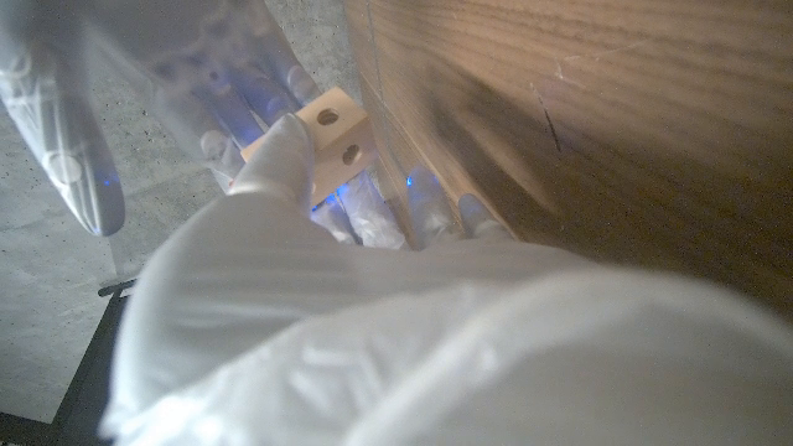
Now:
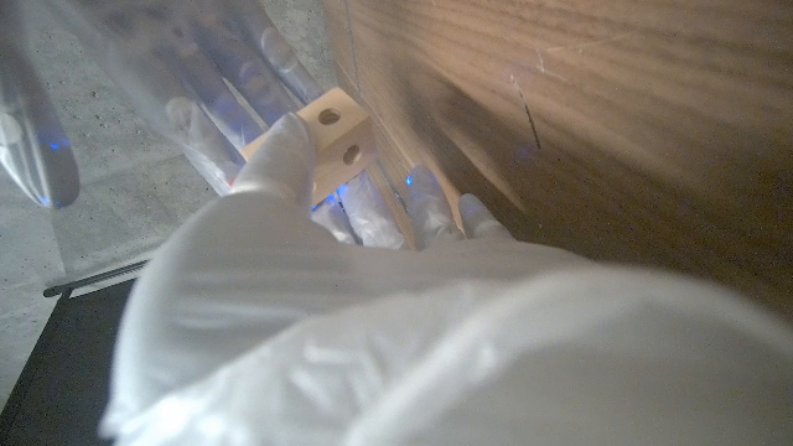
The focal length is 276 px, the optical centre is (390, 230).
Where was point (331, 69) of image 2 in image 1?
[354, 80]
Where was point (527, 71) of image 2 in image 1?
[546, 78]
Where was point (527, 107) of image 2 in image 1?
[546, 113]
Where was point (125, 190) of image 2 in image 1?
[168, 198]
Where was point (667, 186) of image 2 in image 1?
[685, 185]
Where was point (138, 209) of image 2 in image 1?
[179, 217]
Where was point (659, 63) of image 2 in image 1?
[673, 69]
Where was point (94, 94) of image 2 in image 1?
[144, 112]
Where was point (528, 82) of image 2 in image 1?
[547, 89]
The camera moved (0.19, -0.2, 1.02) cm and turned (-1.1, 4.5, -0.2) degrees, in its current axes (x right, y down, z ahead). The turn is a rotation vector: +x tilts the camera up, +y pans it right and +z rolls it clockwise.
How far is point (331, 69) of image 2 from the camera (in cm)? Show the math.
Same point in image 1: (354, 80)
Lens distortion: small, but non-square pixels can throw off triangulation
Depth by eye ≈ 64.0 cm
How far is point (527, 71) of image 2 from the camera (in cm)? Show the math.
Same point in image 1: (546, 78)
Lens distortion: small, but non-square pixels can throw off triangulation
Depth by eye ≈ 12.9 cm
